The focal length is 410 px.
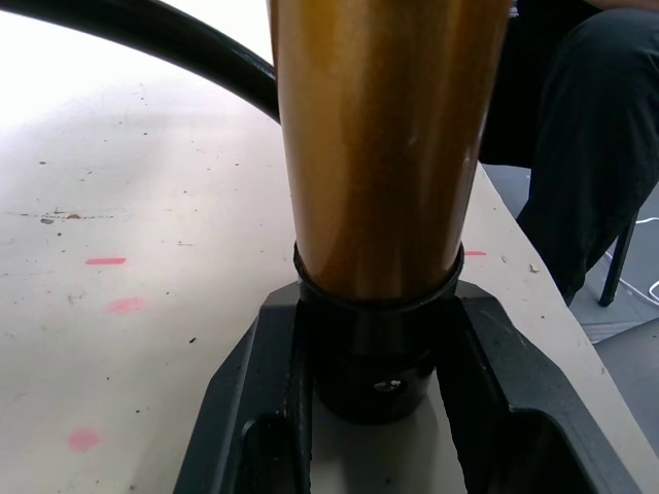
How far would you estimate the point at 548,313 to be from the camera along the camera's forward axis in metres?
0.113

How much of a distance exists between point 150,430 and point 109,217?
75 millimetres

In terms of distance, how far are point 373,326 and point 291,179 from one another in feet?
0.089

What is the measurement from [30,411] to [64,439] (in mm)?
11

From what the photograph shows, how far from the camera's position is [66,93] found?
7.43 inches

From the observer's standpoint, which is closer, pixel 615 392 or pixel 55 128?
pixel 615 392

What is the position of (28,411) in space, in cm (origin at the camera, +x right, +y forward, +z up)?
(-6.5, 8.7, -3.5)

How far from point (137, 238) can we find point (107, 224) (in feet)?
0.041

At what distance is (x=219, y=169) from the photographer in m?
0.153

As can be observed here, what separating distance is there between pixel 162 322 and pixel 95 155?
89 mm

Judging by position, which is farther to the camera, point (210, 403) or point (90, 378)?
point (90, 378)

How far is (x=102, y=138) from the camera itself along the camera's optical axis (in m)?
0.164

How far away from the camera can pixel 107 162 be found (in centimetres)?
15.3

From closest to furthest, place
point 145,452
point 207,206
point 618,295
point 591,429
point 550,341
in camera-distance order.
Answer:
point 591,429, point 145,452, point 550,341, point 207,206, point 618,295

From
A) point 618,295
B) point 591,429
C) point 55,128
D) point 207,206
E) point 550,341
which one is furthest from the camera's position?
point 618,295

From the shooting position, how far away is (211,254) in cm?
12.2

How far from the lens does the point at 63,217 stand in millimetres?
131

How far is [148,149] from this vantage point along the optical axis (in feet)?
0.526

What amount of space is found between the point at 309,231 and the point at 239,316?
2.01 inches

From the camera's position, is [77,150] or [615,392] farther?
[77,150]

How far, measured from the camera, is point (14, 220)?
12.8 centimetres

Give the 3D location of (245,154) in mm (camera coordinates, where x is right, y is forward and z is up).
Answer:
(-33, 161, 37)

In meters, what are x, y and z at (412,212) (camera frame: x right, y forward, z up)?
(0.011, 0.056, 0.005)
